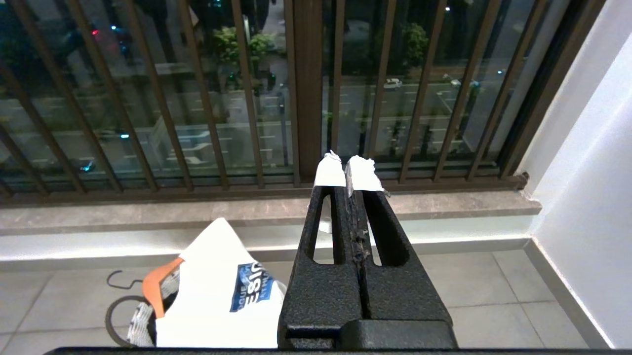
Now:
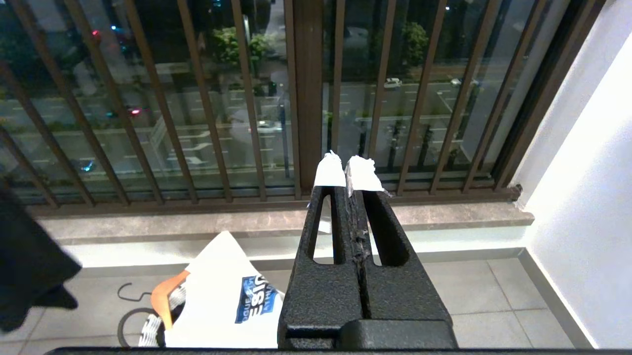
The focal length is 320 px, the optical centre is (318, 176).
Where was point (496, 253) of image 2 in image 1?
[502, 244]
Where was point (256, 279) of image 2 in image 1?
[253, 266]
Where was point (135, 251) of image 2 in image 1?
[128, 241]
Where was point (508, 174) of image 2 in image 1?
[513, 166]
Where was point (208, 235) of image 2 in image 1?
[203, 224]
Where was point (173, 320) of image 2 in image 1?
[165, 309]
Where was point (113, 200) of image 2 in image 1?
[106, 188]
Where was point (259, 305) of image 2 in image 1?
[256, 293]
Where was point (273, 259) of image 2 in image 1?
[271, 250]
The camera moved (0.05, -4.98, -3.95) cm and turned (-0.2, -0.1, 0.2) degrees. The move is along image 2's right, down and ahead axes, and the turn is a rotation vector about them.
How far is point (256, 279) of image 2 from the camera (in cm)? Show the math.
Same point in image 1: (253, 266)
Lens distortion: small
Corrected for the turn = (253, 266) rotated by (0.2, 0.1, -0.2) degrees = (254, 265)
Parallax in y = 265 - 279 = -14 px
Pixels from centre = 265 - 176 = 89 px
Depth = (focal length * move down - pixels from centre * move ahead) / parallax = (320 * (-4.98) - 89 * (-3.95)) / (-14) = (-1593.6 - (-351.55)) / (-14) = -1242.05 / (-14) = 88.7 cm
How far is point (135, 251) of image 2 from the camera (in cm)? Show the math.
Same point in image 1: (128, 241)
Lens distortion: small
Corrected for the turn = (128, 241) rotated by (0.2, 0.1, -0.2) degrees = (129, 240)
Parallax in y = 240 - 251 = -11 px
Pixels from centre = 240 - 176 = 64 px
Depth = (focal length * move down - pixels from centre * move ahead) / parallax = (320 * (-4.98) - 64 * (-3.95)) / (-11) = (-1593.6 - (-252.8)) / (-11) = -1340.8 / (-11) = 121.9 cm
